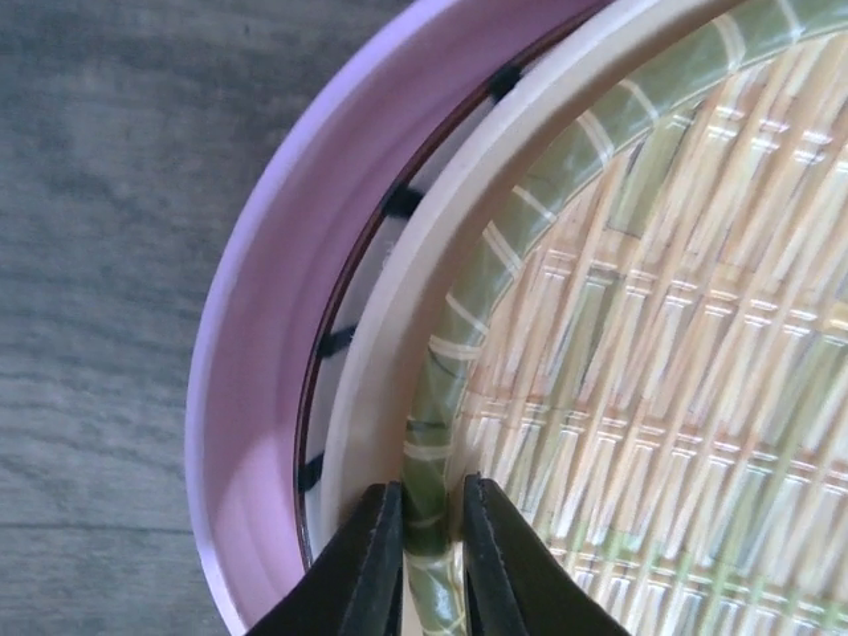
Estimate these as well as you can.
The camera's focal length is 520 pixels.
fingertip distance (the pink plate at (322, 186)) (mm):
62
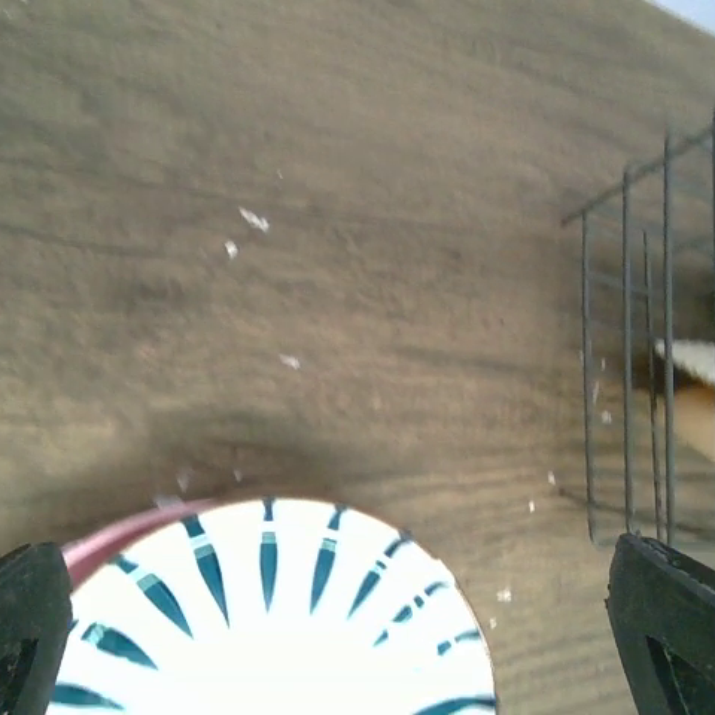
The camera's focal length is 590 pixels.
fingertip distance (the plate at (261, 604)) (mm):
158
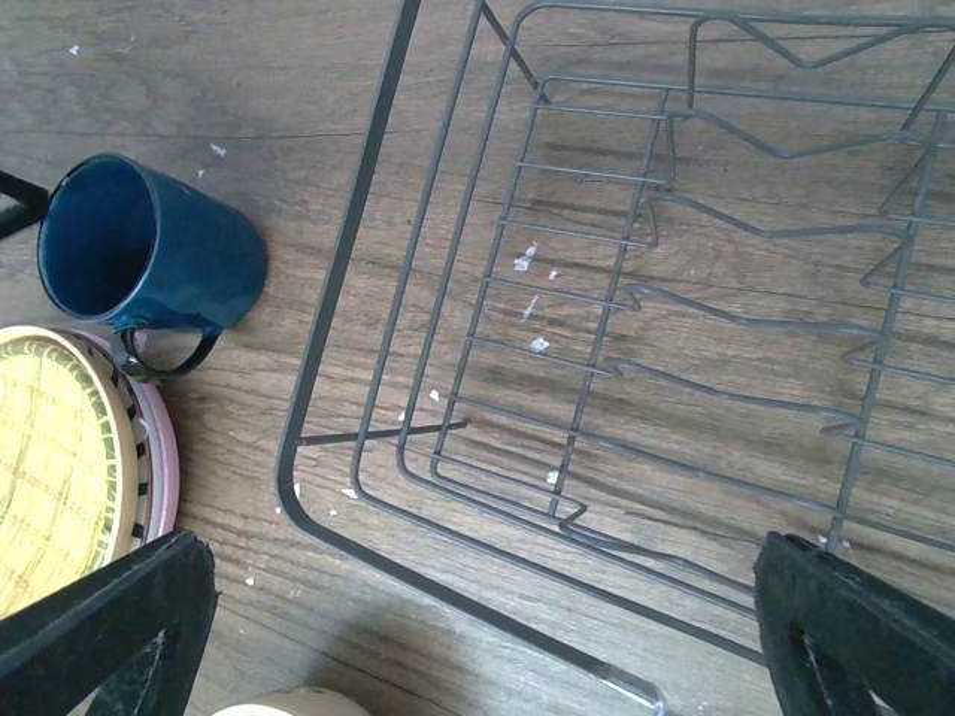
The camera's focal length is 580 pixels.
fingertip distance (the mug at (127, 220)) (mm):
345
